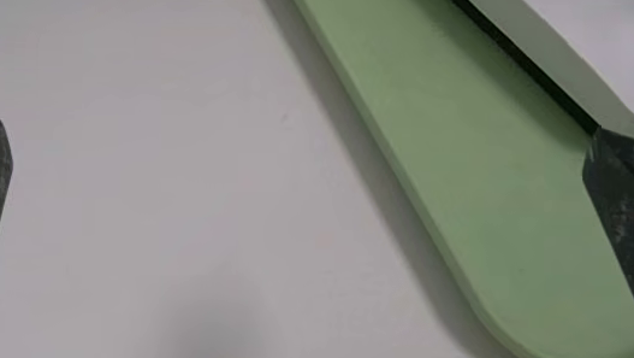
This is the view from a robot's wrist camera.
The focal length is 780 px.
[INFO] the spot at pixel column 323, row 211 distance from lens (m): 0.248
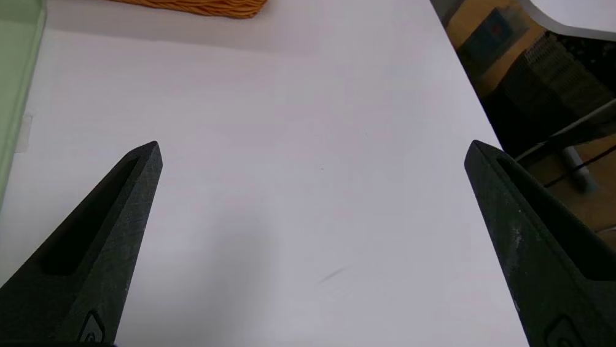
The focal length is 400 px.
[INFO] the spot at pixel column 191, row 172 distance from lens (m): 0.269
